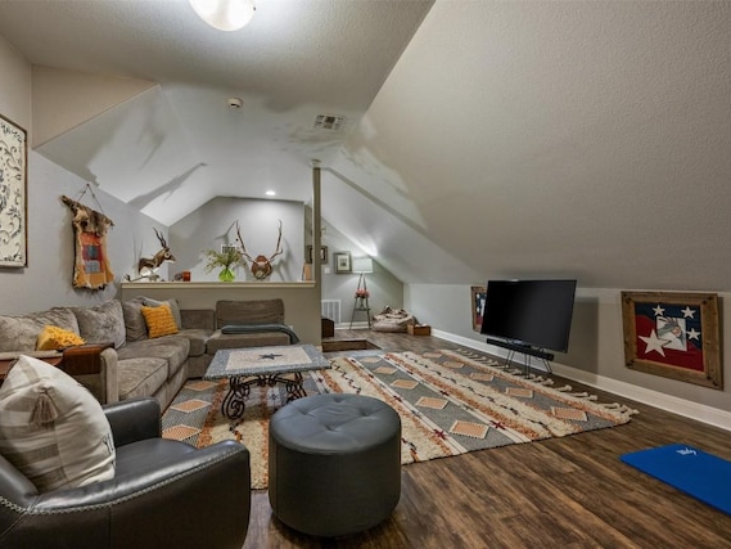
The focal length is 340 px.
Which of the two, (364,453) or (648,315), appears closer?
(364,453)

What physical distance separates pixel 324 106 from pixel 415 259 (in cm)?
323

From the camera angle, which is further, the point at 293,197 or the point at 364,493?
the point at 293,197

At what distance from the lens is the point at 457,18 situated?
204 centimetres

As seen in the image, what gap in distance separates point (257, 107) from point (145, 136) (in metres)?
1.12

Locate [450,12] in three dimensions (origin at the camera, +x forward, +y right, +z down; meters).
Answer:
(2.02, 0.50, -1.54)

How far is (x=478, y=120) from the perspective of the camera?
2605 mm

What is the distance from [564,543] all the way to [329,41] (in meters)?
2.98

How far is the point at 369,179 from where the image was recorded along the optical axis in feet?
14.5

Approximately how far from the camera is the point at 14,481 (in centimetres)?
79

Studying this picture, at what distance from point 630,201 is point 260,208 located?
5733 mm

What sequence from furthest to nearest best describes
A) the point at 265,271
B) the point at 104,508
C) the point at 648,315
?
the point at 265,271 → the point at 648,315 → the point at 104,508

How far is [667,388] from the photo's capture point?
289 cm

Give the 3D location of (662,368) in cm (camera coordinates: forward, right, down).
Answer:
(291, 247, 78)

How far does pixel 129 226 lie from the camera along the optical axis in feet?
13.7

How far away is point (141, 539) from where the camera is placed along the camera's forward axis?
87cm

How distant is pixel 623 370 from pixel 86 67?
5115 mm

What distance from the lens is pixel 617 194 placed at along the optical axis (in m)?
2.42

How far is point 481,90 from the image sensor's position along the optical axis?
2.39m

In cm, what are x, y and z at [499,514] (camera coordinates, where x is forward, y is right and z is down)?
(160, 62, 112)

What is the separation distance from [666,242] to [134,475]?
3.33m

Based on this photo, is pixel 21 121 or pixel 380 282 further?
pixel 380 282

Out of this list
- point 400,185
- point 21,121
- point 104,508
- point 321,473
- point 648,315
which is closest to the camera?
point 104,508
